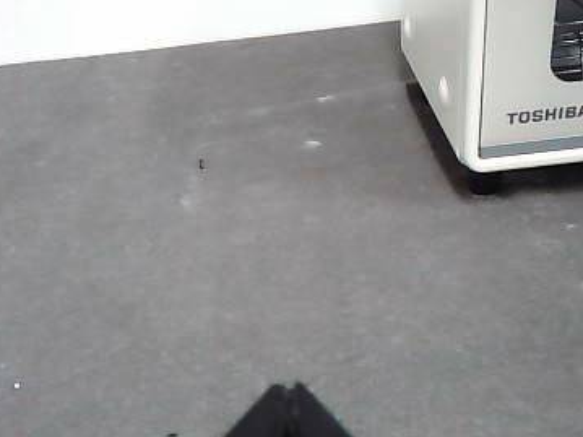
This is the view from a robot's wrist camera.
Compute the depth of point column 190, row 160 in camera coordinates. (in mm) Its depth is about 495 mm.
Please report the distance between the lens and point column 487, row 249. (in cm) It's 37.3 cm away.
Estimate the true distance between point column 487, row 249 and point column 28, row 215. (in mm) Just about 271 mm.
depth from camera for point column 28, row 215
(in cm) I'd estimate 44.9 cm.
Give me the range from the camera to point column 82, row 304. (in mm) That's 364 mm.
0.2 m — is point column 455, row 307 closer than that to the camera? no
